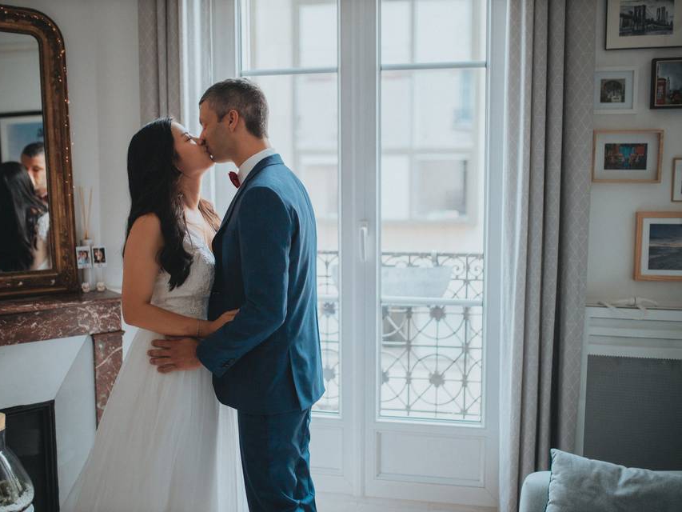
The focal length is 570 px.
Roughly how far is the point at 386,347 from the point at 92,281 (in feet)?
4.59

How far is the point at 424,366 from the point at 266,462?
119 centimetres

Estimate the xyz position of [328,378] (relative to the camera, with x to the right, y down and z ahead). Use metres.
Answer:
(-0.06, 0.59, 2.76)

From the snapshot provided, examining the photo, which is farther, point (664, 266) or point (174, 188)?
point (664, 266)

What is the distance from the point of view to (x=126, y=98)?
2602 mm

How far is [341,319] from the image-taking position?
2648mm

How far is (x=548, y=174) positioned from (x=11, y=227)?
7.28 feet

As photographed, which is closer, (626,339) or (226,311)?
(226,311)

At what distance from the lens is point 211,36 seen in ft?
8.42

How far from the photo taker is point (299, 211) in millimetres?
1614

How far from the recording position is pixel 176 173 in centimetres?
173

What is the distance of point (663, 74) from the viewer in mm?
2313

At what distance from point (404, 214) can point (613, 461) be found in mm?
1361

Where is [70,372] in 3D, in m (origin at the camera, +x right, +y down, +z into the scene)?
(-1.17, 0.50, 2.45)

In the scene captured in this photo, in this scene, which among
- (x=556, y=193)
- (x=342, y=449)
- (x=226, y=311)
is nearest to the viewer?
(x=226, y=311)

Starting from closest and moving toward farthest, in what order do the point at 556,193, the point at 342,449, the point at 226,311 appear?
the point at 226,311 → the point at 556,193 → the point at 342,449

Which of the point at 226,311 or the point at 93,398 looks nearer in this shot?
the point at 226,311

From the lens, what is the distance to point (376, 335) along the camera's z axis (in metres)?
2.64

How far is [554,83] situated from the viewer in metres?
2.24

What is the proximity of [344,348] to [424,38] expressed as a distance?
4.71 feet

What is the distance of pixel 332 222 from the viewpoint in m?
2.68

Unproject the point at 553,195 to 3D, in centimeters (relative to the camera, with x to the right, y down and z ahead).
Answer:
(83, -24, 227)

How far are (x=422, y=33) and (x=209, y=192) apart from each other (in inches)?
46.5
